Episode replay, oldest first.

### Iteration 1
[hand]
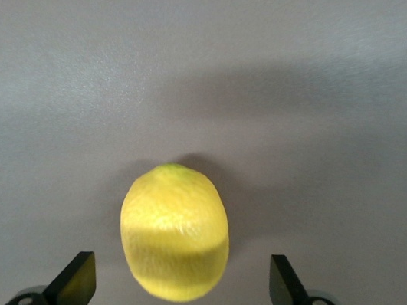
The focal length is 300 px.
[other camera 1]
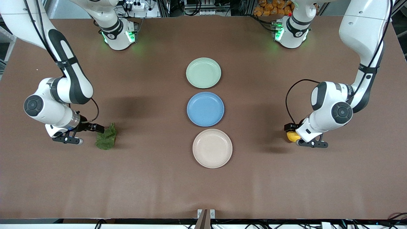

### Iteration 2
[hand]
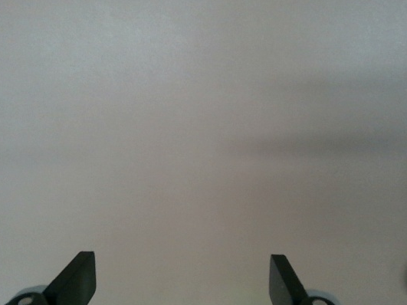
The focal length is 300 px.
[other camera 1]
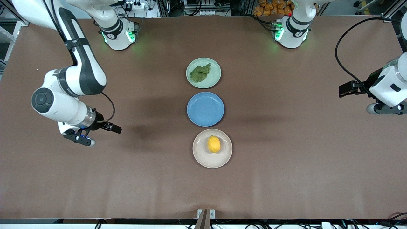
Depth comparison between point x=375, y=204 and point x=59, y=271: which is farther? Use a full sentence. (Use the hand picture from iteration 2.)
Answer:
Measured from the camera, the farther of point x=375, y=204 and point x=59, y=271 is point x=59, y=271.
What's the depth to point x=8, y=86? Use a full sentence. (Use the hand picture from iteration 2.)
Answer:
The camera sees point x=8, y=86 at a depth of 0.551 meters.
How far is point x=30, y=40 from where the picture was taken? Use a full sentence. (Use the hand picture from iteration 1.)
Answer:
Point x=30, y=40 appears at a camera distance of 0.182 meters.
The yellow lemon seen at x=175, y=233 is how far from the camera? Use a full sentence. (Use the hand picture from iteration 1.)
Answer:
The camera is separated from the yellow lemon seen at x=175, y=233 by 0.149 meters.
